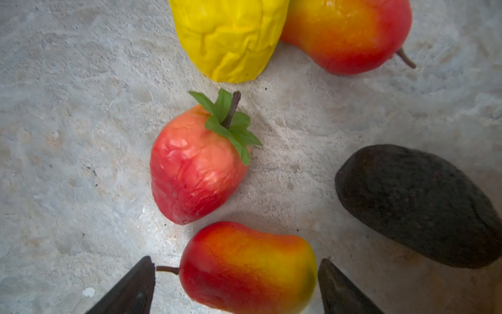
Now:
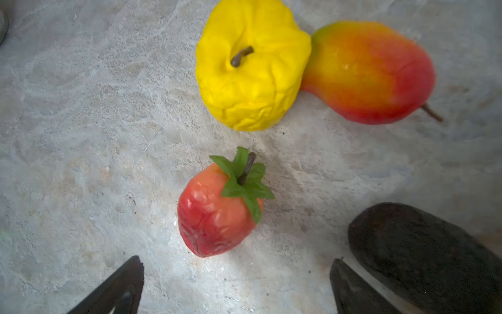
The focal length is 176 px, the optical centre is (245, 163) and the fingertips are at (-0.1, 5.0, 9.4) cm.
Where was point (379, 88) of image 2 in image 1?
[363, 24]
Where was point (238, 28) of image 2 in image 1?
out of view
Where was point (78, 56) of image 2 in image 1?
out of view
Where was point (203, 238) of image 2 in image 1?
[183, 192]
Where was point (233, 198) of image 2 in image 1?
[217, 139]
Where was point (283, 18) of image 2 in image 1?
out of view
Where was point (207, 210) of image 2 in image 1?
[187, 155]
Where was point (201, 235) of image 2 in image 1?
[181, 189]
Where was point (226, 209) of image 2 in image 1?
[210, 151]
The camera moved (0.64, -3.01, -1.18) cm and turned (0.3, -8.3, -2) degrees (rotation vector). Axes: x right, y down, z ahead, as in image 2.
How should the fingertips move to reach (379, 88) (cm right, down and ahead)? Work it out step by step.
Match in image 1: (363, 24)
Lens distortion: small
Corrected for the turn = (363, 24) rotated by (-0.3, 8.3, 2) degrees = (409, 14)
Disparity in y = 14 − 88 = -74 px
Pixels from centre = 14 − 163 = -149 px
Depth = (focal length × move down − pixels from centre × move ahead) ÷ disparity = (176 × (-3.01) − (-149) × (-1.18)) ÷ (-74) = (-529.76 − 175.82) ÷ (-74) = -705.58 ÷ (-74) = 9.5 cm
Right of the camera ≈ 7.3 cm
Down from the camera ≈ -3.8 cm
From the fingertips = (right, down, depth) − fingertips = (7.3, -3.8, 9.5) − (-0.1, 5.0, 9.4) = (7.4, -8.8, 0.1) cm
Between the fingers? no
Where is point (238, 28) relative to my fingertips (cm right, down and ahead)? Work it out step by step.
Match in image 1: out of view, so can't triangulate
Estimated depth ≈ 9.4 cm
Right of the camera ≈ -0.3 cm
Down from the camera ≈ -6.8 cm
From the fingertips = (right, down, depth) − fingertips = (-0.3, -6.8, 9.4) − (-0.1, 5.0, 9.4) = (-0.2, -11.8, 0.0) cm
Between the fingers? no
